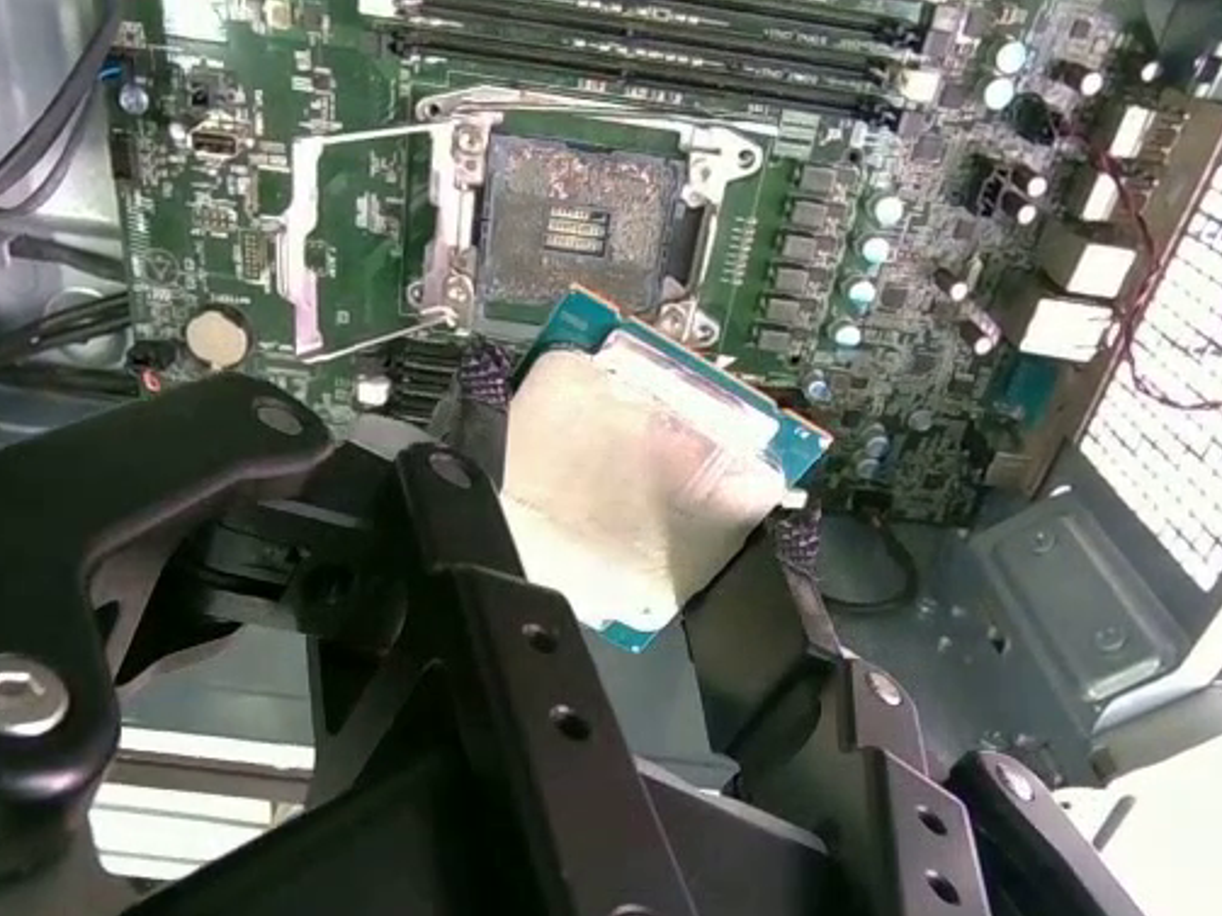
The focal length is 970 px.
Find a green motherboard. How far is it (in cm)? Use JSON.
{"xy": [805, 173], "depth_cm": 28.3}
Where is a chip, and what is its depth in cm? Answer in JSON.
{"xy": [574, 215], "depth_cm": 29.4}
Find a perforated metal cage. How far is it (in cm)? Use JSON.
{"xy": [1211, 477], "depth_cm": 24.1}
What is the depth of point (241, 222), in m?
0.301
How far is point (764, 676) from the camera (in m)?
0.129
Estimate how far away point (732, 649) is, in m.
0.139
